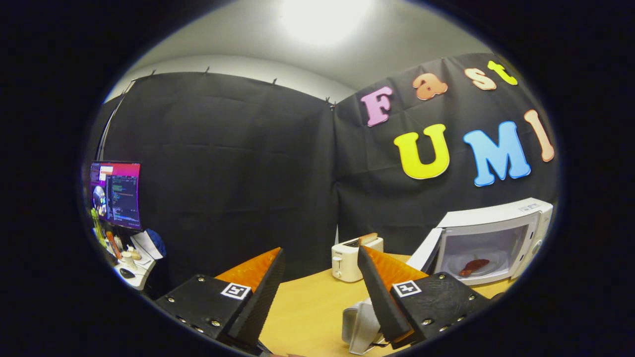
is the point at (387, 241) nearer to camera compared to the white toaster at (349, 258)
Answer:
No
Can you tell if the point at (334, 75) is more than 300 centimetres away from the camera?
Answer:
No
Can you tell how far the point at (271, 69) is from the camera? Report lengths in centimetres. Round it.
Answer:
About 143 centimetres
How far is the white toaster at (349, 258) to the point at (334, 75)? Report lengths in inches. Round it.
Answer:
About 104 inches
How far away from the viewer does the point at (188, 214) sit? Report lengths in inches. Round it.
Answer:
About 22 inches
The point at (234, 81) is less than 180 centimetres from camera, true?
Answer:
Yes
